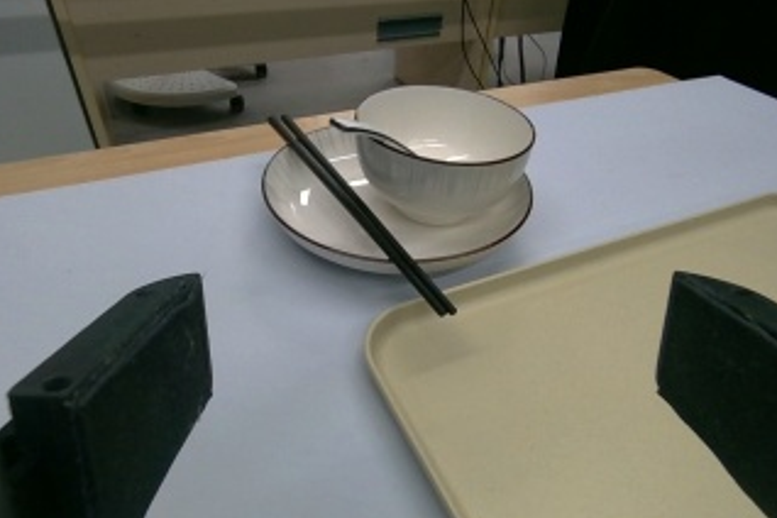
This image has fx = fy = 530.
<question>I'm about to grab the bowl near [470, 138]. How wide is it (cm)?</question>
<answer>about 9.9 cm</answer>
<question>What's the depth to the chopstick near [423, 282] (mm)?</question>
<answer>about 268 mm</answer>
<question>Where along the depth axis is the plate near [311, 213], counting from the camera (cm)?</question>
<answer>about 36.3 cm</answer>
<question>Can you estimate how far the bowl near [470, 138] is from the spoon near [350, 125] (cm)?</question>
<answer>about 12.4 cm</answer>
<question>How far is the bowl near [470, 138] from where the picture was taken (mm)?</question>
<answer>about 377 mm</answer>
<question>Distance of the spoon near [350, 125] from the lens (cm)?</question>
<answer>about 28.4 cm</answer>
